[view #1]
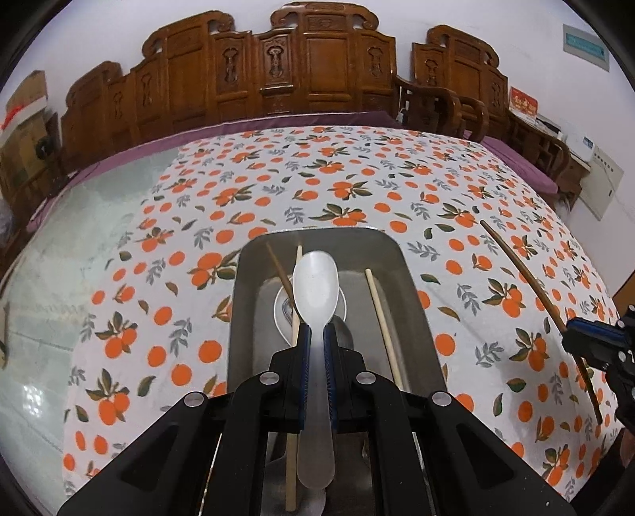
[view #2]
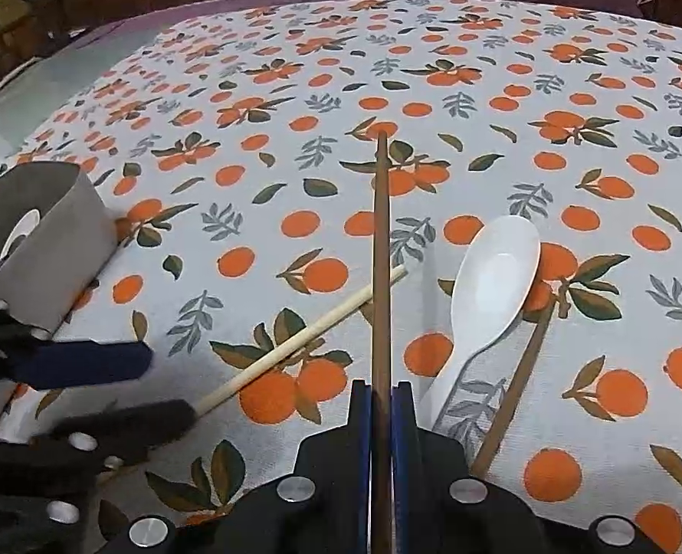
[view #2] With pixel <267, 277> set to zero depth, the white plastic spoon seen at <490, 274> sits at -4.2 centimetres.
